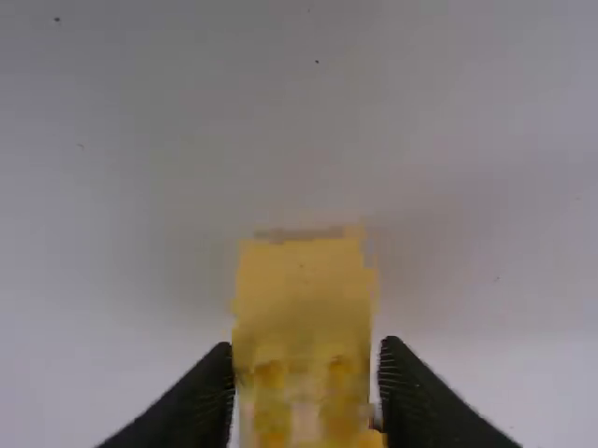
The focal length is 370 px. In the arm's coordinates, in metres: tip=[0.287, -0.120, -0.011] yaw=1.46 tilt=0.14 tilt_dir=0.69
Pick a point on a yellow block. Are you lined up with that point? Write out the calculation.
Yellow block: pixel (304, 302)
Where the gripper would land: (308, 359)
Error right in the picture ≈ -0.001 m
Error up in the picture ≈ 0.021 m
Picture right, in the arm's axes = (cos(yaw), sin(yaw)) = (cos(1.46), sin(1.46)) = (0.111, 0.994)
Picture up, in the arm's axes = (-sin(yaw), cos(yaw)) = (-0.994, 0.111)
Move = error right × picture right + error up × picture up = -0.001 × (0.111, 0.994) + 0.021 × (-0.994, 0.111) = (-0.021, 0.001) m
New position = tip + move = (0.287, -0.120) + (-0.021, 0.001) = (0.266, -0.119) m
Distance to move = √((-0.021)² + 0.001²) = 0.021 m
Lined up (within 0.02 m)? 0.021 ≥ 0.02, so no
